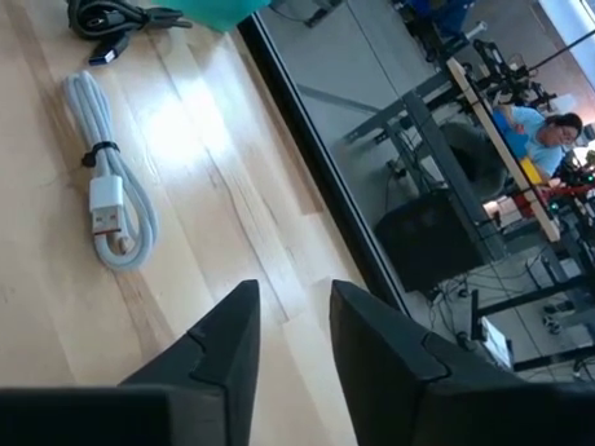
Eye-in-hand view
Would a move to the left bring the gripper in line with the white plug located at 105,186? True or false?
True.
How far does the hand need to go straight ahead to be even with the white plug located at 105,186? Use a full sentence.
Along the gripper's pointing direction, the white plug located at 105,186 lies ahead of the fingertips by 0.090 metres.
